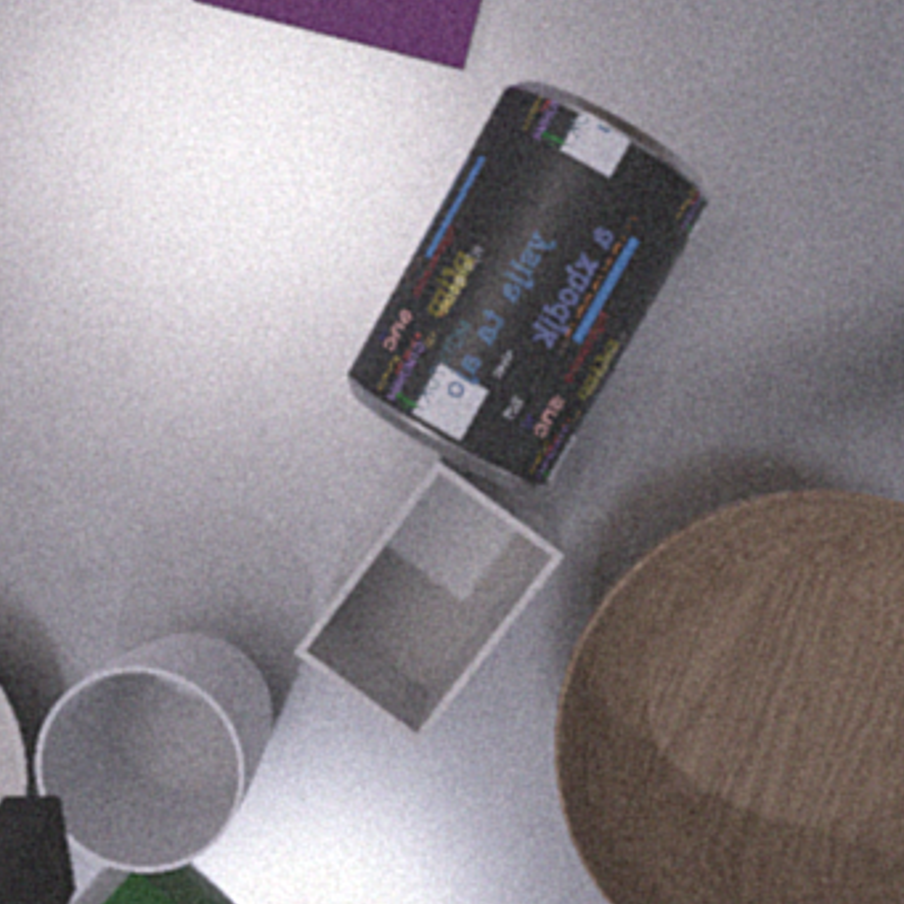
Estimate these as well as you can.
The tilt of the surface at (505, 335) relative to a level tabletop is 3 degrees.
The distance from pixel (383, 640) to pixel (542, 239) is 16 centimeters.
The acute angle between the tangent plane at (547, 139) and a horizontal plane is 25 degrees.
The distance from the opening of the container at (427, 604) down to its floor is 5 centimeters.
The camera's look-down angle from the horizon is 83 degrees.
